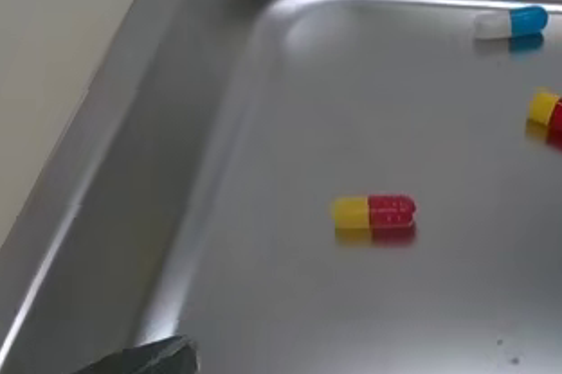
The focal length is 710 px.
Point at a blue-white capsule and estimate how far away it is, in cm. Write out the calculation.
Position in the image: (523, 20)
Edges: (475, 28), (548, 17)
Size in pixels = √((548 − 475)² + (28 − 17)²) = 74 px
Physical size ≈ 2.0 cm
Distance from the camera = focal length × physical size ÷ size in pixels = 710 × 2.0 ÷ 74 = 19.2 cm
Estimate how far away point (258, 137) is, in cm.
18.6
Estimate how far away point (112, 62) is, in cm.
16.7
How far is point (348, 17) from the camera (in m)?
0.21
